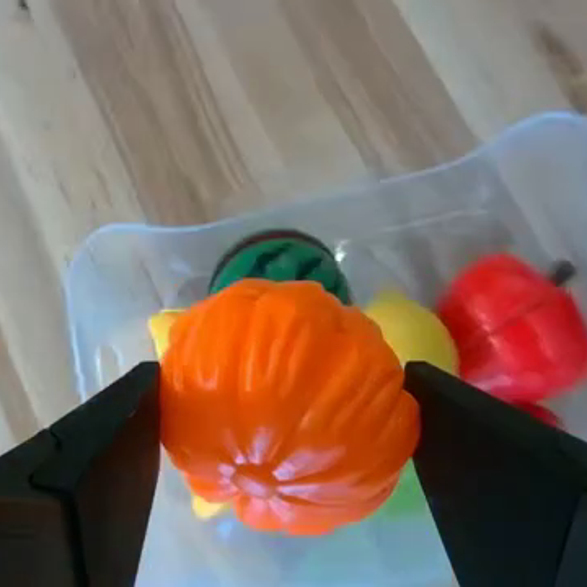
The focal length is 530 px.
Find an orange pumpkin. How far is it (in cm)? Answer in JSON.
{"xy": [292, 426], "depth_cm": 8.7}
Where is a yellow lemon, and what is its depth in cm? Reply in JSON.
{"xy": [418, 339], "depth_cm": 18.8}
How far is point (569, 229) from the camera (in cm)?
24.4
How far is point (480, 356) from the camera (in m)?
0.19
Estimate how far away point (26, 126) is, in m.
0.30
